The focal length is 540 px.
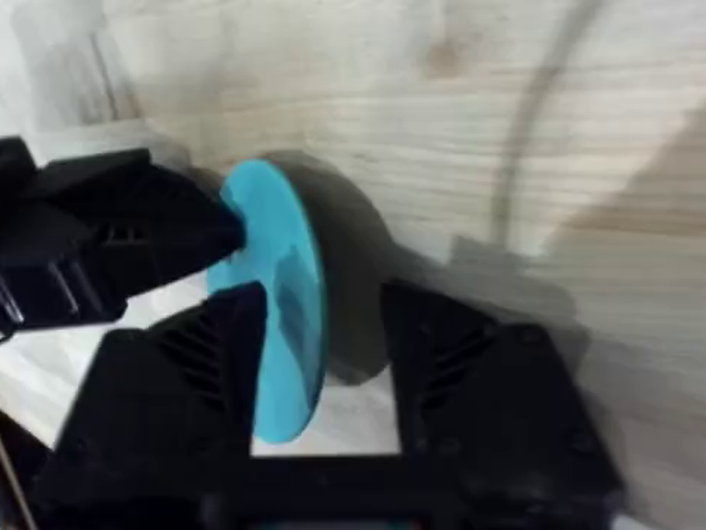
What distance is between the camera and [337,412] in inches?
10.09

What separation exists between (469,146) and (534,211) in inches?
1.10

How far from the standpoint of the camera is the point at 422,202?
187 millimetres

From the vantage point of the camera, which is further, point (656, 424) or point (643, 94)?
point (656, 424)

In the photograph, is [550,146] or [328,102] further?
[328,102]

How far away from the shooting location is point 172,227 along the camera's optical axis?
218 mm

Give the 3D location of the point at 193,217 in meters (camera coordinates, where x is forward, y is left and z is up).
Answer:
(0.225, 0.068, 0.020)

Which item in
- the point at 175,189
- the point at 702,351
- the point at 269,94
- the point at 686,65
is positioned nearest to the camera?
the point at 686,65

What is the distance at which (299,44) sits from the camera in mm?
196

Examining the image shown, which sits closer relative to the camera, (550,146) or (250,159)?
(550,146)

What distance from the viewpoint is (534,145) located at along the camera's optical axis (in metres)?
0.16

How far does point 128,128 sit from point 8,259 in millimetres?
119

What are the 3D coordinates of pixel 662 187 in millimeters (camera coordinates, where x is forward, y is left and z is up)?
(142, -79, 20)

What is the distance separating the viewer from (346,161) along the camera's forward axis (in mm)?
201

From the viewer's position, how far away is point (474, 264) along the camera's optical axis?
0.601 ft

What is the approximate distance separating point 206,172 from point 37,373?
42.8cm

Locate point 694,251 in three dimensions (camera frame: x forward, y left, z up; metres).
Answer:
(0.143, -0.087, 0.004)

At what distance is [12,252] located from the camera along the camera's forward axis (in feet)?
0.63

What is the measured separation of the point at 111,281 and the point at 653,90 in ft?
0.61

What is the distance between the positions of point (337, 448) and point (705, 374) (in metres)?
0.17

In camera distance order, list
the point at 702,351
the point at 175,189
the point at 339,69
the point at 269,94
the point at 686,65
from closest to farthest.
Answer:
the point at 686,65 → the point at 702,351 → the point at 339,69 → the point at 269,94 → the point at 175,189

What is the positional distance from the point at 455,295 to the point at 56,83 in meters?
0.28

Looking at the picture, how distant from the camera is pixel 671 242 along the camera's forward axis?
0.14m
